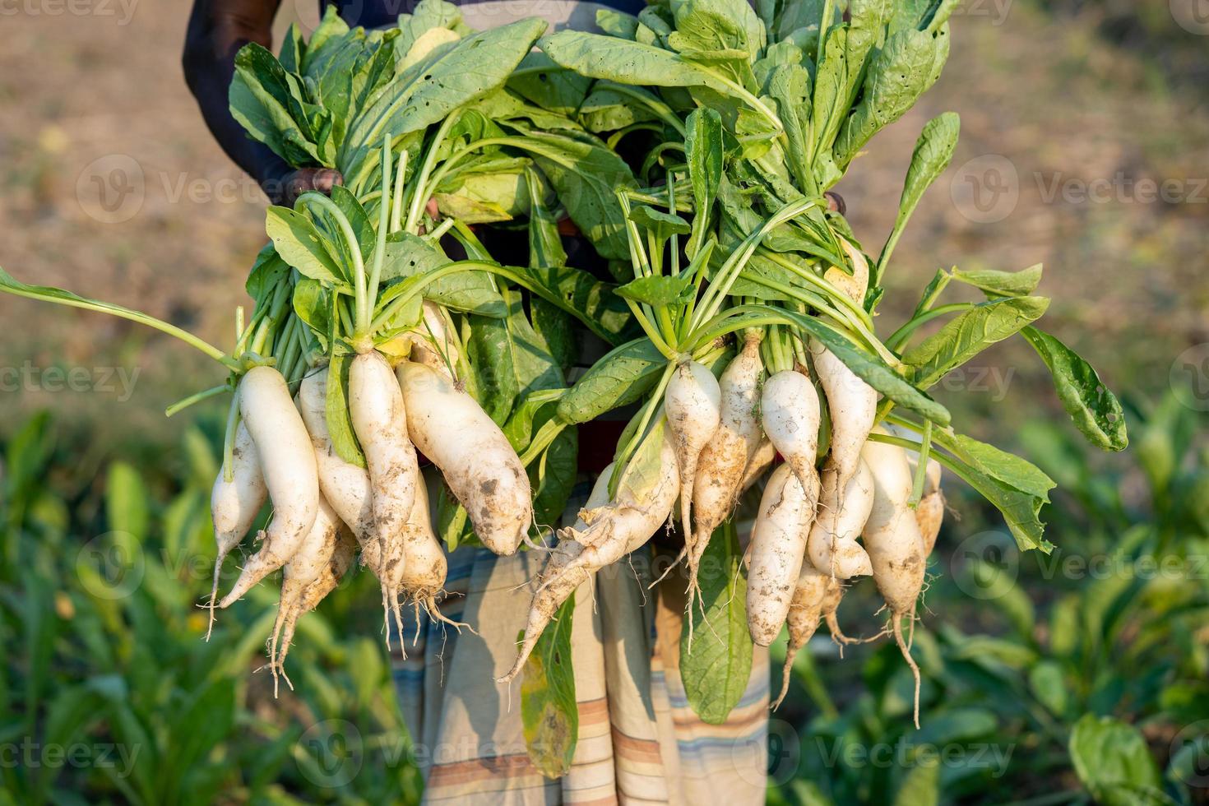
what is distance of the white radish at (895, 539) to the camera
About 139.0 centimetres
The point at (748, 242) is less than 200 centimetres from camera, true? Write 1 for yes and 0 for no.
1
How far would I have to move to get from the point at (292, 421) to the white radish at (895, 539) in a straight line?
About 51.9 centimetres
